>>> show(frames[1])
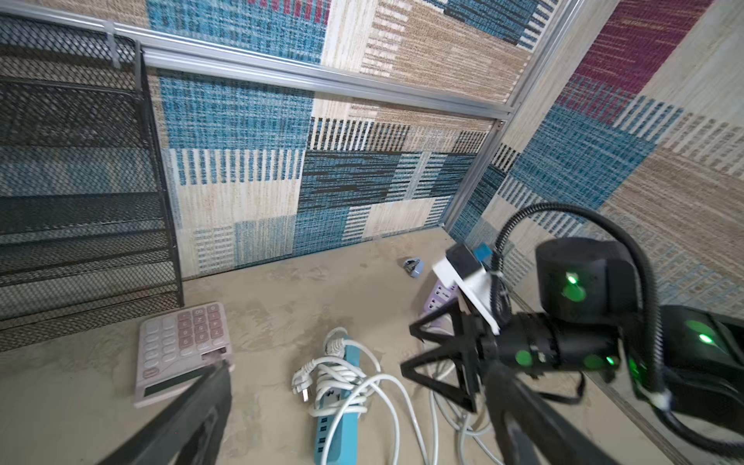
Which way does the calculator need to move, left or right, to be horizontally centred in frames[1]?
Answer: right
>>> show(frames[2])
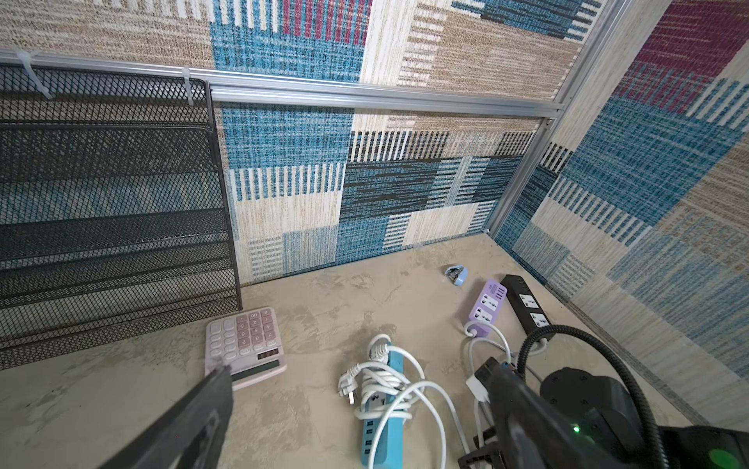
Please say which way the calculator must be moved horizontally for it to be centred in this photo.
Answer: right
